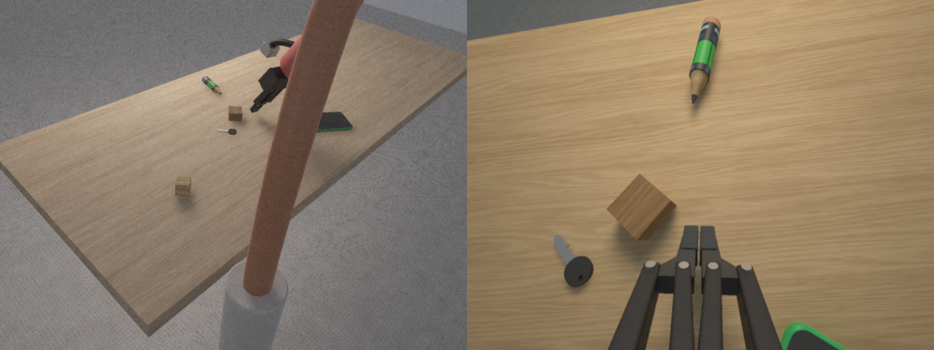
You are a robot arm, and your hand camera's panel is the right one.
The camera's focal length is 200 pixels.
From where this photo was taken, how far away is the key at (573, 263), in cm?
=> 14.5 cm
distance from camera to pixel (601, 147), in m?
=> 0.180 m
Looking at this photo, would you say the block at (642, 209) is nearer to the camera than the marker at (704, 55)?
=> yes
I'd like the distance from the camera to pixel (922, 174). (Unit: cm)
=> 14.4 cm
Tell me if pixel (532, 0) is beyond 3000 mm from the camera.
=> no
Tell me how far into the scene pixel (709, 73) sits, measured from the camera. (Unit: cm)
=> 17.9 cm
